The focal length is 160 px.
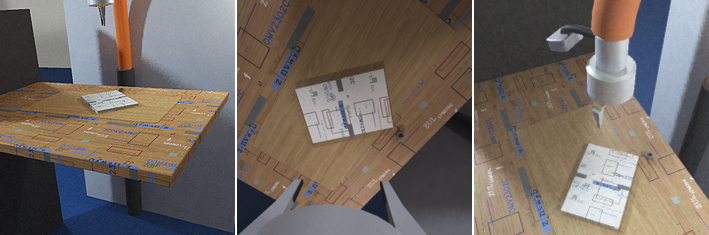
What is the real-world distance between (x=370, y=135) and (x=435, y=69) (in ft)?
0.704

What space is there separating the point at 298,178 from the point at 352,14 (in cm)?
43.8

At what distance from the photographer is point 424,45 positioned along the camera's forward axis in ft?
1.121

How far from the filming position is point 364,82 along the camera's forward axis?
1.169 feet

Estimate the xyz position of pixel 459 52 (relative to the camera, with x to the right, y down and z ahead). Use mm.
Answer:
(227, -140, 346)

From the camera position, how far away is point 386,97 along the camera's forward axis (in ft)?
1.200

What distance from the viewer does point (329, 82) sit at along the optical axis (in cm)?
35.7

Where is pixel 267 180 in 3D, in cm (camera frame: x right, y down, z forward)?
(-25.4, 18.2, 45.2)

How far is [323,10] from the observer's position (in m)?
0.323

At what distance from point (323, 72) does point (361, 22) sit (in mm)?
131

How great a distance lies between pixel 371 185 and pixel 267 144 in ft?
1.017

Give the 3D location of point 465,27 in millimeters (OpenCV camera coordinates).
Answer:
(229, -187, 332)

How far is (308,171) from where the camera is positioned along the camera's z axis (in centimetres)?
44.0

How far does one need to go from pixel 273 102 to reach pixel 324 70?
152 mm

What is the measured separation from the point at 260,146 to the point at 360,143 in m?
0.271

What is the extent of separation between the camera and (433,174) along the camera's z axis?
70.8 cm

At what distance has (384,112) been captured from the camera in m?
0.376

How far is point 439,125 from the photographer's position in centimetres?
39.6

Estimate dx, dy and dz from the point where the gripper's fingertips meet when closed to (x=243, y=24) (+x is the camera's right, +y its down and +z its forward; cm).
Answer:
(-22.9, -25.9, 19.1)
